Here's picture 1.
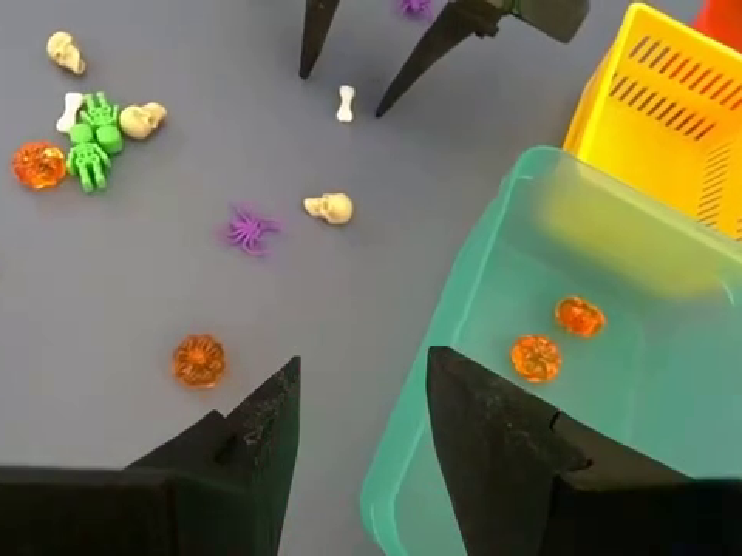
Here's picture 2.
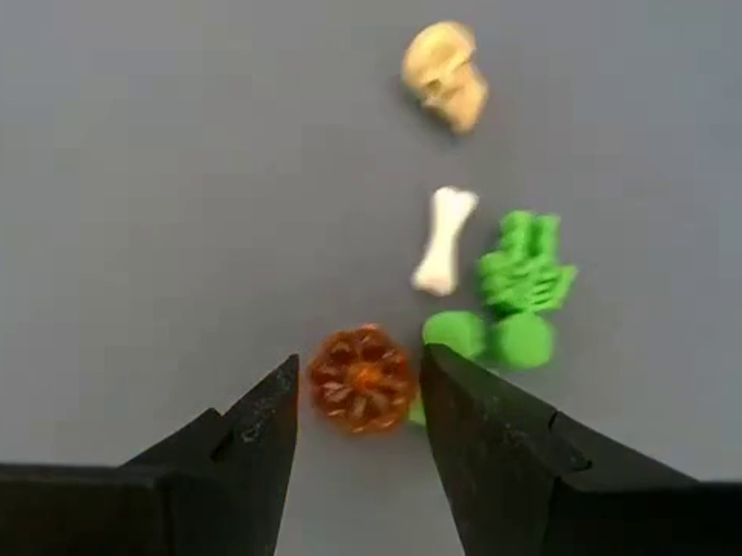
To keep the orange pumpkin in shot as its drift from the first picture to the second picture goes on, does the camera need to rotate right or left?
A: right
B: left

A: right

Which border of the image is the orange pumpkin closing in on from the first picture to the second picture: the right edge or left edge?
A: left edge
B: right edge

B: right edge

